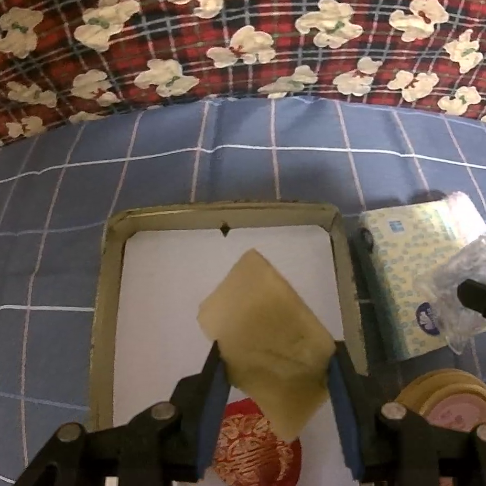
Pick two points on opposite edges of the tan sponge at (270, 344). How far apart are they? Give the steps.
Actual size ≈ 4.0 cm
Opposite edges: (229, 381), (311, 309)
Size in pixels = √((311 - 229)² + (381 - 309)²) = 109 px
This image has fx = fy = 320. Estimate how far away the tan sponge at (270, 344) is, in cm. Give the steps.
Depth = focal length × actual size / size in pixels = 320 × 4.0 / 109 = 11.7 cm
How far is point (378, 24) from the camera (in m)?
0.28
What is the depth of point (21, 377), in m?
0.23
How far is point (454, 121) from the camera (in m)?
0.41
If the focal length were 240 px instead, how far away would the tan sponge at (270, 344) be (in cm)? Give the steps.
Depth = focal length × actual size / size in pixels = 240 × 4.0 / 109 = 8.8 cm
